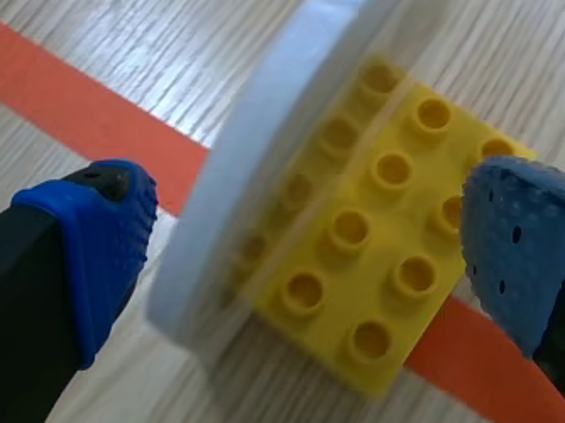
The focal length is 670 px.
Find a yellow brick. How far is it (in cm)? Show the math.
Position in the image: (378, 247)
Edges: (300, 345), (448, 102)
Size in pixels = sqrt((448 - 300)^2 + (345 - 102)^2) = 285 px
Actual size: about 6.2 cm
Depth = focal length * actual size / size in pixels = 670 * 6.2 / 285 = 14.6 cm
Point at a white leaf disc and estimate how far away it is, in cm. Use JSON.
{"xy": [335, 65], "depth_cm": 7.6}
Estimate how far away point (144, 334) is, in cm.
15.8
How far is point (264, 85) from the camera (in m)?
0.07
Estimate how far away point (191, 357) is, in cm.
15.5
